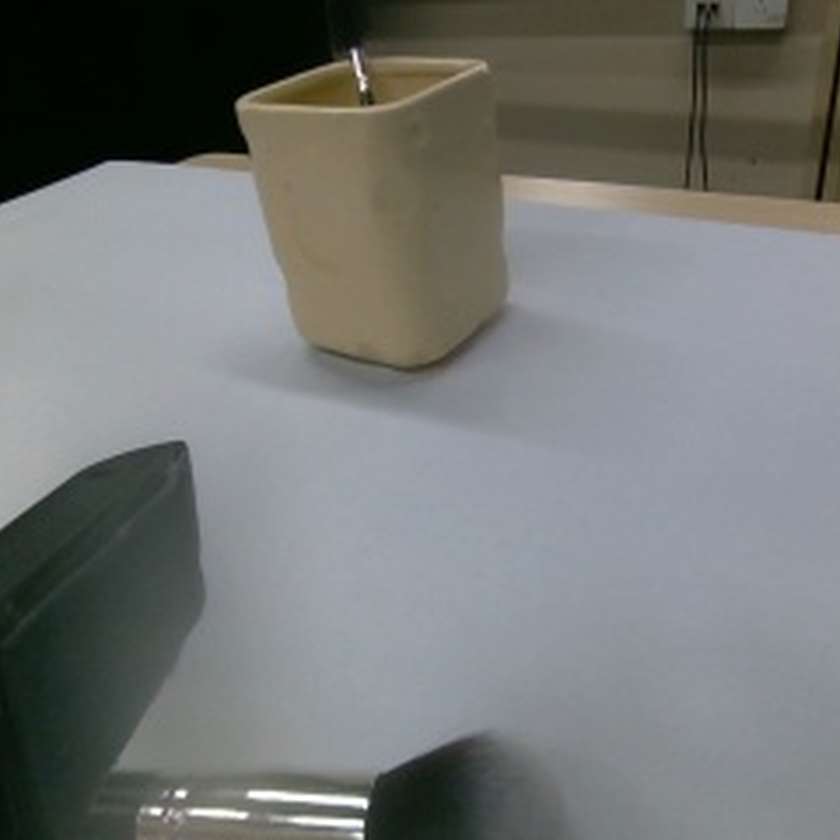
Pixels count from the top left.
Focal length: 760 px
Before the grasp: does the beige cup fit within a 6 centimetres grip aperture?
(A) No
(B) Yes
A

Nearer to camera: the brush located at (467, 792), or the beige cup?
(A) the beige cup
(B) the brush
B

